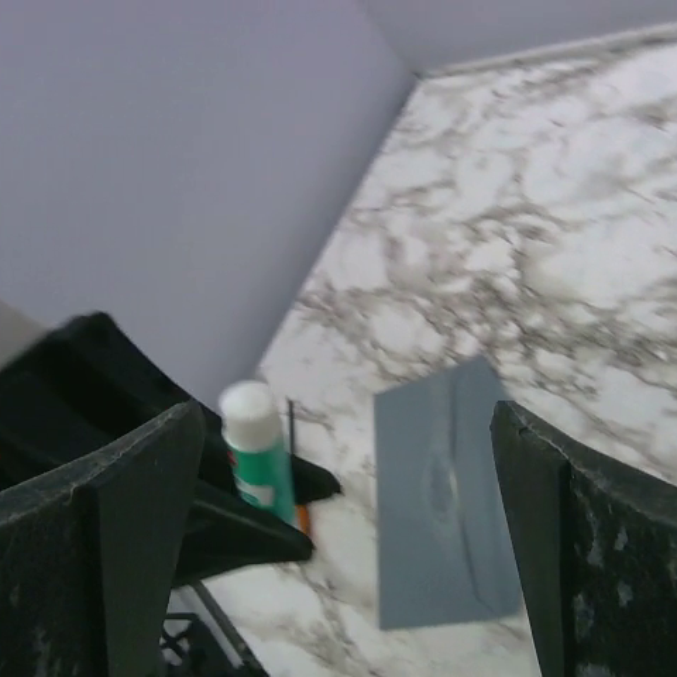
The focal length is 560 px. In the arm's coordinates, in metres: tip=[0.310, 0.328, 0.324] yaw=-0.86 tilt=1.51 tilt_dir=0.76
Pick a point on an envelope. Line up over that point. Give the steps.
Envelope: at (444, 549)
Spot straight below the gripper: (661, 597)
Gap right in the picture ≈ -0.152 m
Gap up in the picture ≈ 0.057 m
Picture right, in the arm's axes = (cos(yaw), sin(yaw)) = (cos(-0.86), sin(-0.86)) = (0.652, -0.758)
Picture up, in the arm's axes = (-sin(yaw), cos(yaw)) = (0.758, 0.652)
Move = gap right · picture right + gap up · picture up = -0.152 · (0.652, -0.758) + 0.057 · (0.758, 0.652) = (-0.056, 0.152) m
Target = tip + move = (0.310, 0.328) + (-0.056, 0.152) = (0.254, 0.480) m
Distance to move = √((-0.056)² + 0.152²) = 0.162 m
Already lined up (within 0.02 m)? 0.162 ≥ 0.02, so no
